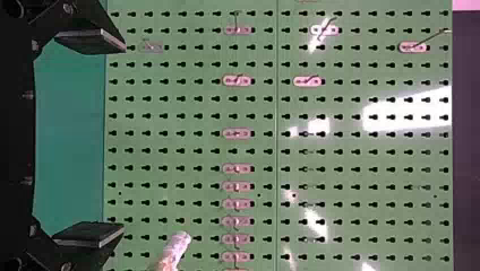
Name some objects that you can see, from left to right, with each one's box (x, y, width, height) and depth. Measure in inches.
- green metal pegboard: [104, 0, 349, 271]; 27.3 in
- clear plastic object: [139, 38, 25, 15]; 27.8 in
- clear plastic object: [147, 231, 44, 40]; 16.4 in
- pink pegboard hook: [222, 181, 29, 12]; 27.3 in
- pink pegboard hook: [222, 199, 32, 12]; 27.2 in
- pink pegboard hook: [222, 252, 29, 11]; 27.2 in
- pink pegboard hook: [222, 215, 32, 15]; 27.2 in
- pink pegboard hook: [222, 234, 29, 14]; 27.3 in
- pink pegboard hook: [223, 75, 29, 12]; 27.4 in
- pink pegboard hook: [223, 128, 29, 12]; 27.4 in
- pink pegboard hook: [223, 164, 29, 10]; 27.4 in
- pink pegboard hook: [225, 10, 27, 25]; 27.6 in
- pink pegboard hook: [293, 75, 31, 13]; 27.3 in
- pink pegboard hook: [311, 17, 29, 25]; 27.4 in
- pink pegboard hook: [398, 42, 30, 11]; 27.2 in

